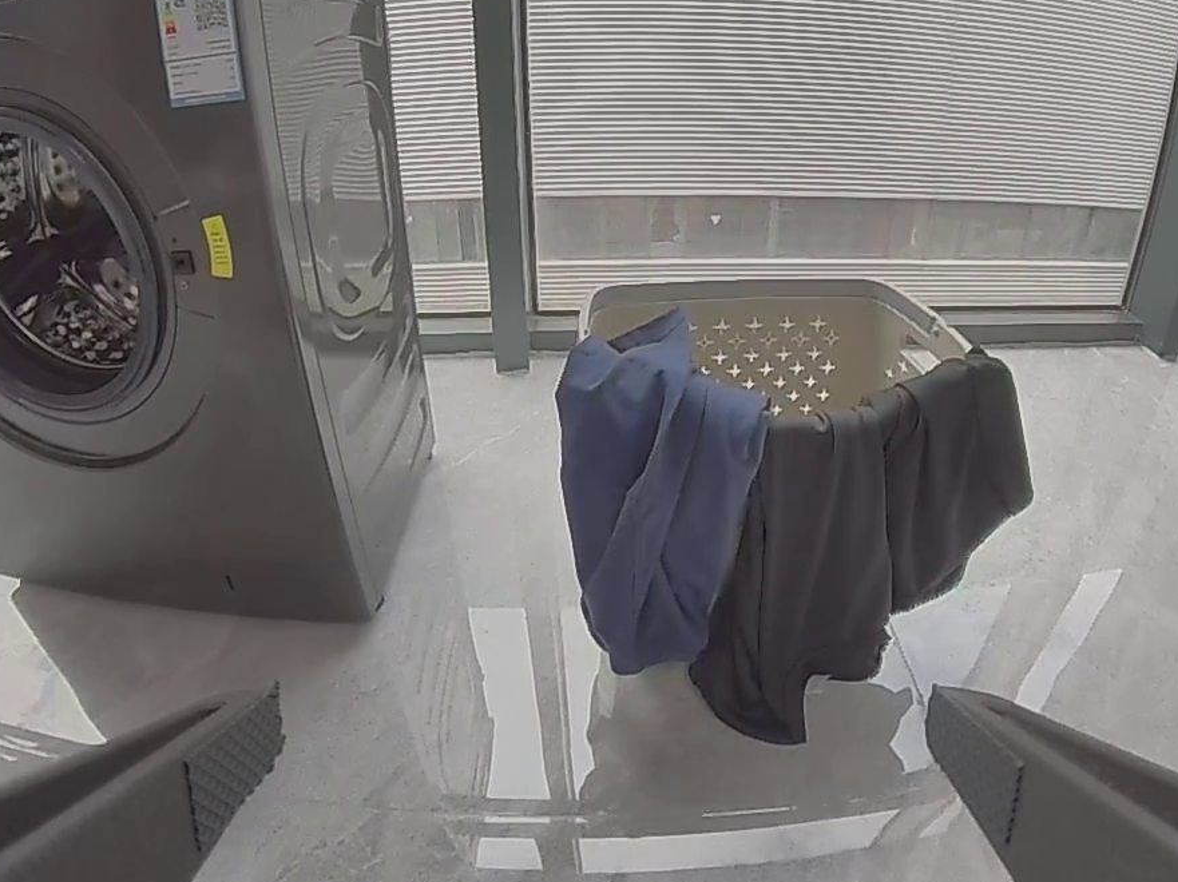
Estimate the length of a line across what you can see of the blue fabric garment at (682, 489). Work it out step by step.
Actual size: about 16.0 cm
Opposite edges: (562, 496), (752, 486)
Size in pixels = sqrt((752 - 562)^2 + (496 - 486)^2) = 190 px
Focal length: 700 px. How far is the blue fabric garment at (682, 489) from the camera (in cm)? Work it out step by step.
Distance = focal length * actual size / size in pixels = 700 * 16.0 / 190 = 58.9 cm
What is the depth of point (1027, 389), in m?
1.247
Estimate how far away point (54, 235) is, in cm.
85.7
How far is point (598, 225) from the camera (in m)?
1.388
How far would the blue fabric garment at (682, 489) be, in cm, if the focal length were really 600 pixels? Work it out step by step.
Distance = focal length * actual size / size in pixels = 600 * 16.0 / 190 = 50.5 cm
